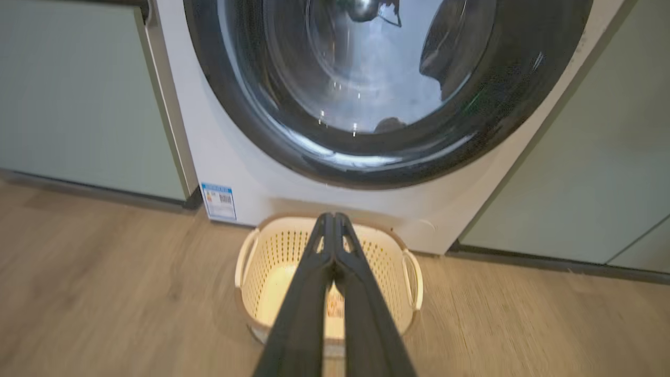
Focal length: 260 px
**Quick one: depth of the surface at (566, 43)?
(A) 0.147 metres (B) 0.277 metres**
(B)

**What's the depth of the surface at (251, 154) in this frame?
(A) 0.967 metres (B) 0.473 metres**
(B)

**how much further back is the surface at (178, 257) compared to the surface at (289, 101)
(A) 0.358 metres (B) 0.182 metres**
(B)

